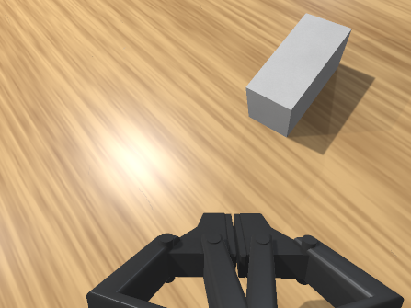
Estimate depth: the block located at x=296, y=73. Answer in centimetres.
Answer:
16.6 cm
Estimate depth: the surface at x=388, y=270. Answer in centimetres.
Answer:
14.8 cm
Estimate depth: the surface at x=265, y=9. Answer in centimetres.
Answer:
24.2 cm
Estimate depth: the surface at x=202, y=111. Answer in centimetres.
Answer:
21.3 cm
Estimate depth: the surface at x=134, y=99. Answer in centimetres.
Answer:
23.1 cm
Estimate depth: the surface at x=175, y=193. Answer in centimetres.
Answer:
19.0 cm
